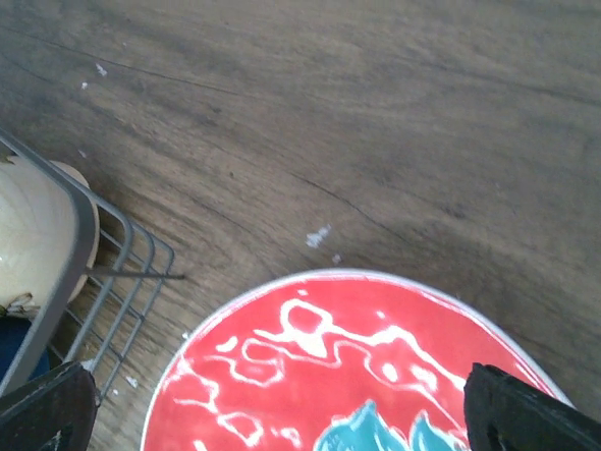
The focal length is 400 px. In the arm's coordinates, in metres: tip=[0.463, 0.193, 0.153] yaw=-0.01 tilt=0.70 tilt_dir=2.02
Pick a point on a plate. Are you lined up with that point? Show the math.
Plate: pixel (323, 381)
Going straight down, the gripper lands at: (354, 351)
Offset right in the image ≈ -0.017 m
Offset up in the image ≈ -0.015 m
Image right, in the arm's axes = (cos(yaw), sin(yaw)) = (cos(-0.01), sin(-0.01)) = (1.000, -0.010)
Image up, in the arm's axes = (-sin(yaw), cos(yaw)) = (0.010, 1.000)
Move = offset right · image right + offset up · image up = -0.017 · (1.000, -0.010) + (-0.015) · (0.010, 1.000) = (-0.017, -0.015) m
Goal = tip + move = (0.463, 0.193) + (-0.017, -0.015) = (0.446, 0.178) m
Length of the move = √((-0.017)² + (-0.015)²) = 0.023 m
Lined up (within 0.02 m)? 0.023 ≥ 0.02, so no
